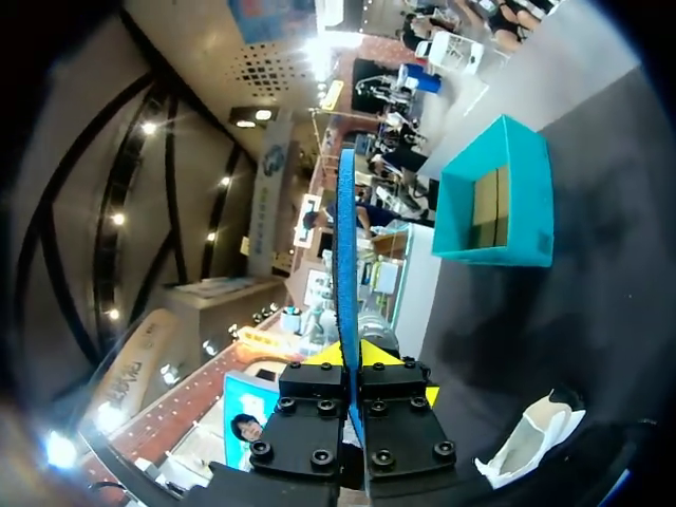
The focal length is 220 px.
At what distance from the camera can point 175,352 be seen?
11.025 feet

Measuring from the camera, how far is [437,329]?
0.788 m

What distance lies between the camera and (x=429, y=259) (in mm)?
1361

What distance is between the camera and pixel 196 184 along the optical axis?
15.194ft

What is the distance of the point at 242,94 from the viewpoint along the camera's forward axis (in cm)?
450.0

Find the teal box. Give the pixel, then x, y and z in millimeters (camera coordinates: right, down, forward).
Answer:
(528, 211), at (316, -86, 303)

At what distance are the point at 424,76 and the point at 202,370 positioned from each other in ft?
23.084

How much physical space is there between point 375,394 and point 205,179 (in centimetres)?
671.6

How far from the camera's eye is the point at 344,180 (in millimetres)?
83

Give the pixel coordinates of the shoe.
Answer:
[528, 445]

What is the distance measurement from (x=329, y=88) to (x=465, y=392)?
675.4cm

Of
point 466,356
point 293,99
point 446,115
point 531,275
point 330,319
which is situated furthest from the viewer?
point 293,99

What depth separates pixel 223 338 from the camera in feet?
15.211

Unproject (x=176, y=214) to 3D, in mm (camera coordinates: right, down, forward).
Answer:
(-4455, -1130, 4227)

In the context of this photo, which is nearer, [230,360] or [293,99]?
[230,360]

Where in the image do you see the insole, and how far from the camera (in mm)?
(345,243), 80 mm

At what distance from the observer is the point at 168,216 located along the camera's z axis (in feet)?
12.961

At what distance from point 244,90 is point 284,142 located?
7.084ft

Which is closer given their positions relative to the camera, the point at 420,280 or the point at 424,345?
the point at 424,345

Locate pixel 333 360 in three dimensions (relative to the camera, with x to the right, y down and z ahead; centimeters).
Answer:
(-0.9, 4.5, 9.1)
